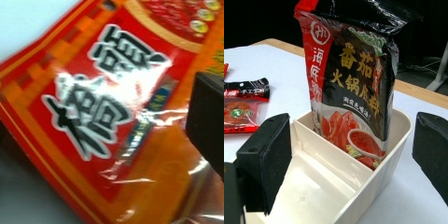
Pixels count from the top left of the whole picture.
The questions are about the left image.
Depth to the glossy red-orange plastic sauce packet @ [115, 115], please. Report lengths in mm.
114
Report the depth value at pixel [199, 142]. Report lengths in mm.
100
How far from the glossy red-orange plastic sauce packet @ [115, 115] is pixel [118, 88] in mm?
13
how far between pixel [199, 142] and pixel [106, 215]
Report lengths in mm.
40
